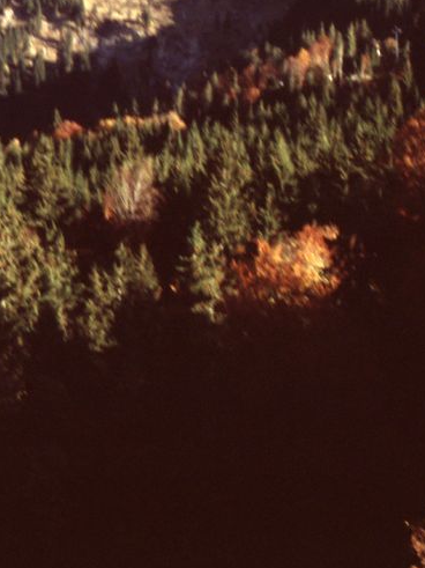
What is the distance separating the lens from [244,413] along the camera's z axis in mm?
39951

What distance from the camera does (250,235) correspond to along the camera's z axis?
58.6 meters

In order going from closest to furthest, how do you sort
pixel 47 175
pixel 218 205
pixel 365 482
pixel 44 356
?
pixel 365 482, pixel 44 356, pixel 218 205, pixel 47 175

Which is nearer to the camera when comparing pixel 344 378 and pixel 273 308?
pixel 344 378

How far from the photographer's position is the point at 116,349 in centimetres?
4466

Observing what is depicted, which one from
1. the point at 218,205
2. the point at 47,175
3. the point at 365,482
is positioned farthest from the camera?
the point at 47,175

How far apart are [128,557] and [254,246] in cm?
2761

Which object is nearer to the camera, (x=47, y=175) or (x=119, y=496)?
(x=119, y=496)

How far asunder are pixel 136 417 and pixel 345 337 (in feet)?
42.6

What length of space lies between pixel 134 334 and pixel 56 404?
6736 millimetres

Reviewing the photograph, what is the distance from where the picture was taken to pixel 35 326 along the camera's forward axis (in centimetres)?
4614

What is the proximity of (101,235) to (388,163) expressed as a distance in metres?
26.3

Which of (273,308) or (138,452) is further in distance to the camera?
(273,308)

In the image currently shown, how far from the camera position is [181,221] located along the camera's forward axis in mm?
66159

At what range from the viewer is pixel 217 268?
51.9m

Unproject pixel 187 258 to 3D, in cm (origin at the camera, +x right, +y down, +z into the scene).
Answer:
(-173, -180, 5408)

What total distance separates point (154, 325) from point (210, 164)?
2540 cm

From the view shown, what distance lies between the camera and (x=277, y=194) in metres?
64.0

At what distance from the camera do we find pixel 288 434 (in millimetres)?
38226

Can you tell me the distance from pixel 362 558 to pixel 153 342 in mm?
18885

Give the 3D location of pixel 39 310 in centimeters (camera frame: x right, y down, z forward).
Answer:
(-1060, 165, 4728)

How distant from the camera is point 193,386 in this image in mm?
42096

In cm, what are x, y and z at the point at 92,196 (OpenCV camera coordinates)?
(-1136, -839, 7319)
